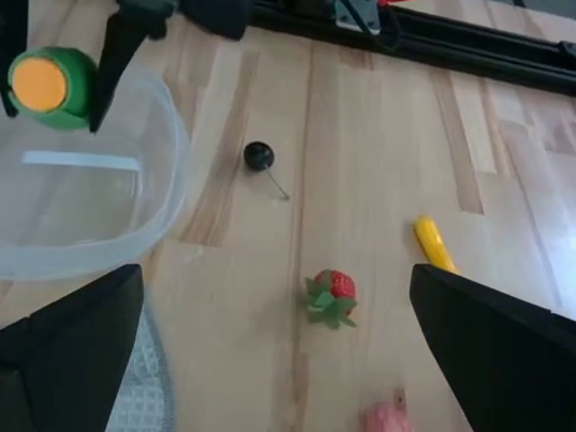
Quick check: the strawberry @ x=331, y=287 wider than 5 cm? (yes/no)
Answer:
No.
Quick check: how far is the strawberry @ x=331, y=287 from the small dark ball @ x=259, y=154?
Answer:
12.4 cm.
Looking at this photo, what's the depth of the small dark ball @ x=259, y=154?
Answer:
32.5 cm.
